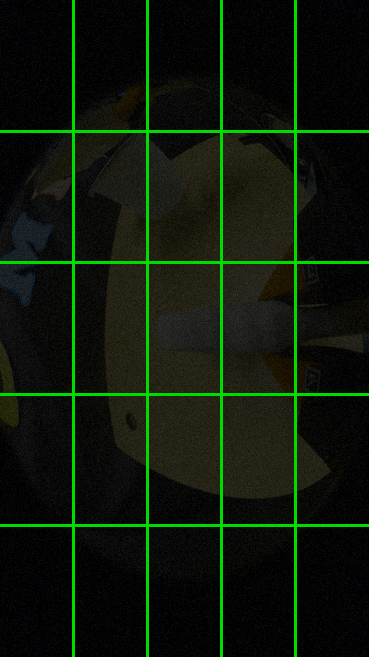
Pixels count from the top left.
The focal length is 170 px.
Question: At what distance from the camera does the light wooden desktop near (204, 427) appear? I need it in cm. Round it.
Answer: 27

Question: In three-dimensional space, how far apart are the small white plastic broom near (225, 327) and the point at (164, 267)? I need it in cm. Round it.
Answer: 32

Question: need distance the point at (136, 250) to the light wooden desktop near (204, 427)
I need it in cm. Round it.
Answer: 53

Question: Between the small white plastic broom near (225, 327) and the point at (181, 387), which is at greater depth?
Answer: point at (181, 387)

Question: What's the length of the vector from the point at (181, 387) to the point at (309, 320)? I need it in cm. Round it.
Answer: 28

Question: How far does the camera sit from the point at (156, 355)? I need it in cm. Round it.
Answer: 37

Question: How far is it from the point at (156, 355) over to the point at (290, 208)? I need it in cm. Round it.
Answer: 46

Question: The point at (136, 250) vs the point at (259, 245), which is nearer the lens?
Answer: point at (259, 245)

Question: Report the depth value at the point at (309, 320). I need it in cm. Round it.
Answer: 9

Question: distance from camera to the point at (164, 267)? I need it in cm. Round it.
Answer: 39

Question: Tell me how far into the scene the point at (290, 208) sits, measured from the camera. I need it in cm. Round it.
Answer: 20

